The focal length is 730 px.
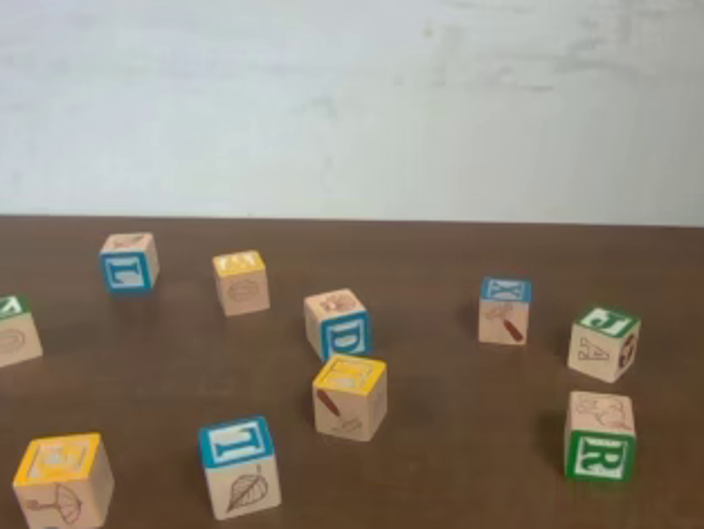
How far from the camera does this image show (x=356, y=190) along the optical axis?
2.057ft

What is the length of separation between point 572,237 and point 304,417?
308 mm

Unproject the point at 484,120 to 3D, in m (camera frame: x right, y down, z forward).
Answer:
(0.109, -0.116, 0.589)

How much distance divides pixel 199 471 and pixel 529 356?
0.670 ft

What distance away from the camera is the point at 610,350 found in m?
0.403

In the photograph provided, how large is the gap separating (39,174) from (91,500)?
0.399m

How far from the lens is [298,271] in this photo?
22.00 inches

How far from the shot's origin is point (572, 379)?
41.5cm

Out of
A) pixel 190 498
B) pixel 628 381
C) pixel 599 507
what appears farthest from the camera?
pixel 628 381

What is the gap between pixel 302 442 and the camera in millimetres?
379

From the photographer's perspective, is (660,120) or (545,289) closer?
(545,289)

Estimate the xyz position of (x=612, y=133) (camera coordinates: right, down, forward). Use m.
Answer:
(0.214, -0.107, 0.581)

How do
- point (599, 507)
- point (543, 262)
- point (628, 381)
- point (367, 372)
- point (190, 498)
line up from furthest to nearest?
point (543, 262), point (628, 381), point (367, 372), point (190, 498), point (599, 507)

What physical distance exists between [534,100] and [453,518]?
1.203 feet

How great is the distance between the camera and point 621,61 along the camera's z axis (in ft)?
1.823

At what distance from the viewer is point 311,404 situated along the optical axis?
409 millimetres

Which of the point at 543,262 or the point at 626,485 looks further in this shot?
the point at 543,262

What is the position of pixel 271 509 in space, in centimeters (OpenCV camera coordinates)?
(-3.6, 11.3, 33.7)

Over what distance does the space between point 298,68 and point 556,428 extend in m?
0.353

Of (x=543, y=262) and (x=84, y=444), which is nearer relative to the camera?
(x=84, y=444)

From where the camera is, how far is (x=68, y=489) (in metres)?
0.322

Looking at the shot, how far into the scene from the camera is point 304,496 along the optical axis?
345mm

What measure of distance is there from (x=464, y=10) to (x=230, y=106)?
0.199 meters
